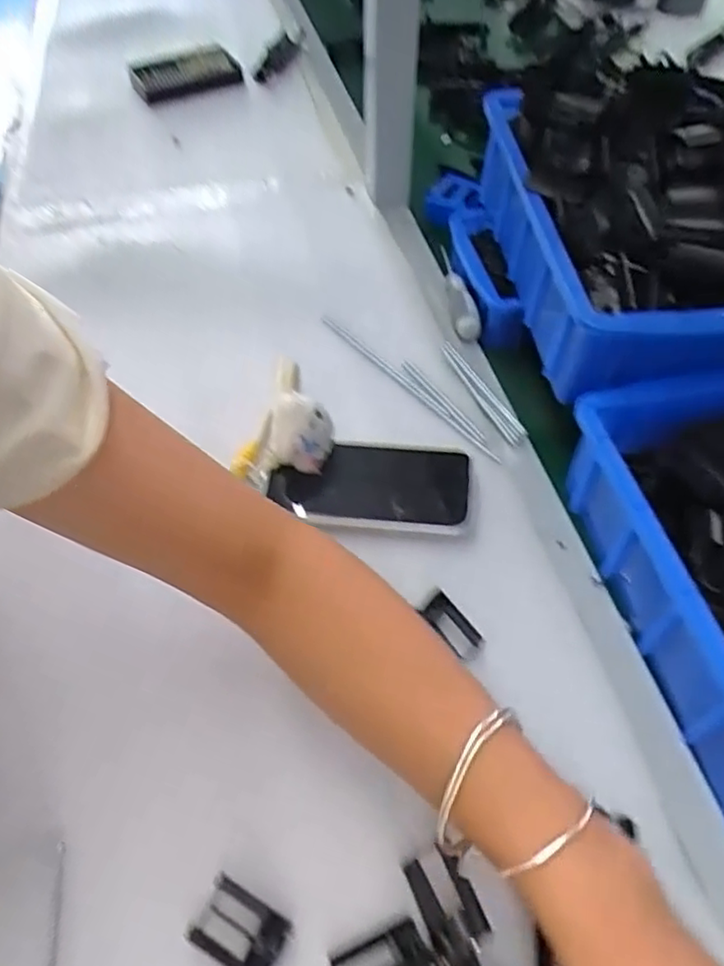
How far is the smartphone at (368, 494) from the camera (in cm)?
46.4
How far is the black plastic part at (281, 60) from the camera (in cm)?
87.3
